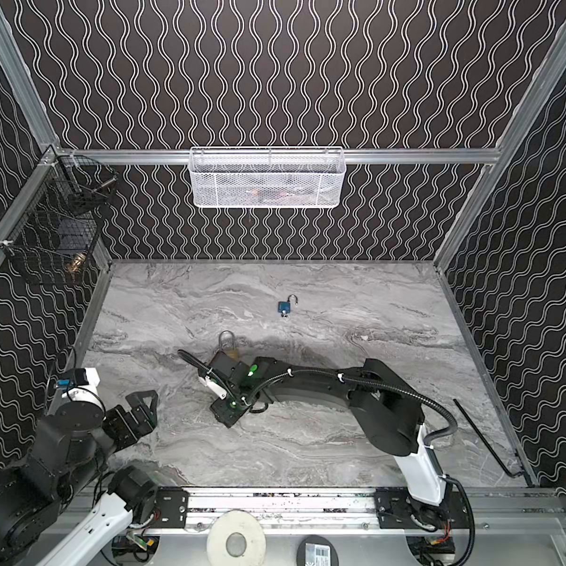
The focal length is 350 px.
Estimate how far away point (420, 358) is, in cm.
99.4
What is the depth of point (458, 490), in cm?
70.0
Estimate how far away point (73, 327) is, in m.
1.08
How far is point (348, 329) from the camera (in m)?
1.06
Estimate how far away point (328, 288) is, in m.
1.16
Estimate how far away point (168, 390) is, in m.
0.93
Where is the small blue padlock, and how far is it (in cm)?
(283, 306), 109.0 cm
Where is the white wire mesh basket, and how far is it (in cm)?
(241, 179), 61.6 cm
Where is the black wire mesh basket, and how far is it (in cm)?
(53, 239), 95.6 cm
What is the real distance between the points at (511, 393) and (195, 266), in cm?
99.3
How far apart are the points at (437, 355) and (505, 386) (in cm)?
17.7
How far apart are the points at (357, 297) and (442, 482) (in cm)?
60.3
